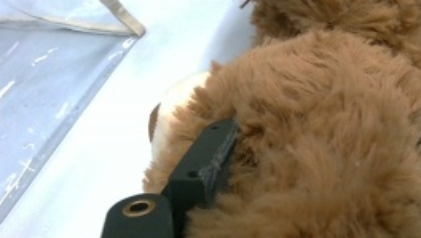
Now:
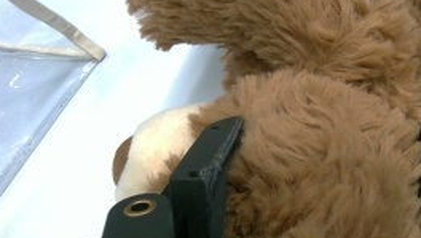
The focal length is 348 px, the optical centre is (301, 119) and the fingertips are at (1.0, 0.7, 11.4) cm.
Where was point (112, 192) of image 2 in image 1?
[148, 147]
